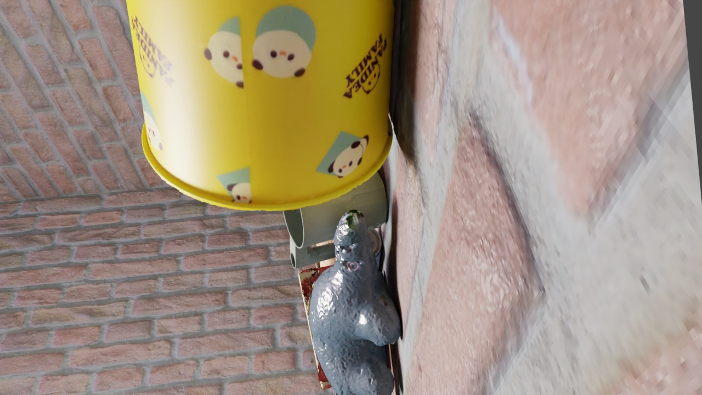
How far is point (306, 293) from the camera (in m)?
0.693
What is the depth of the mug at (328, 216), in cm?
59.5
